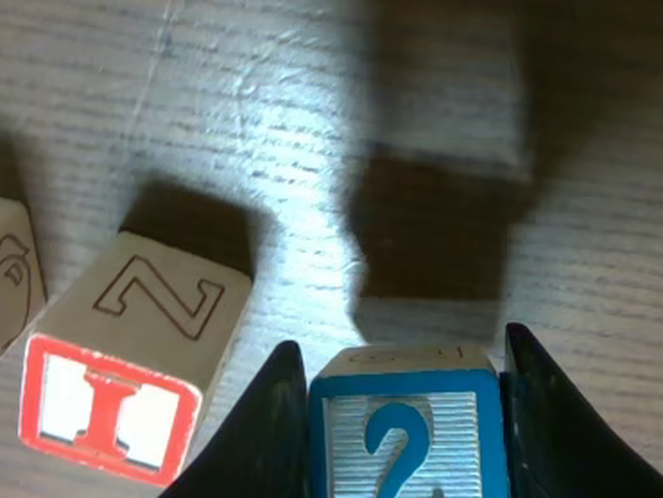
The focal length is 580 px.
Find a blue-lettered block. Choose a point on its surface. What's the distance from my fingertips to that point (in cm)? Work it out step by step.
Where the fingertips would meet: pixel (385, 386), depth ≈ 9.5 cm
Blue-lettered block: pixel (405, 416), depth ≈ 8.3 cm
Forward = object depth - fingertip depth = 8.3 - 9.5 = -1.2 cm
Right of the fingertips ≈ 0.3 cm
Down from the fingertips ≈ 0.0 cm
Distance = √(forward² + right² + down²) = √((-1.2)² + 0.3² + 0.0²) = 1.2 cm
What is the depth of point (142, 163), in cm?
11.0
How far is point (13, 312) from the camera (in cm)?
11.7
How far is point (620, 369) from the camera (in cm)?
12.2
